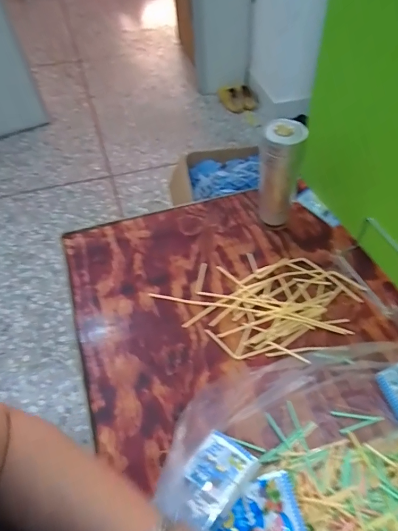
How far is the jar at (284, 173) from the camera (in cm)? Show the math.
Opposite edges: (288, 118), (266, 225)
Physical span ~ 18.3 cm
Span in pixels = sqrt((288 - 266)**2 + (225 - 118)**2) = 109 px
Focal length ~ 370 px
Distance = focal length * physical span / span in pixels = 370 * 18.3 / 109 = 62.1 cm
